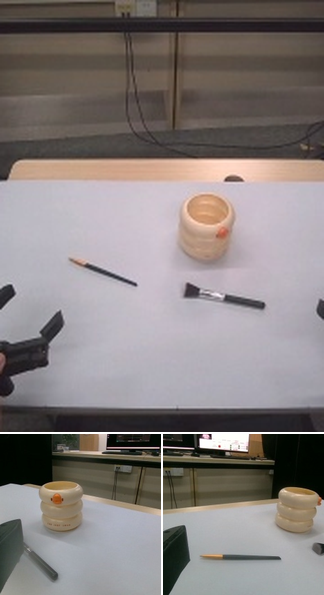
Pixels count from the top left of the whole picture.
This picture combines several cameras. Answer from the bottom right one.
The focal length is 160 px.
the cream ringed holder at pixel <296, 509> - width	9.9 centimeters
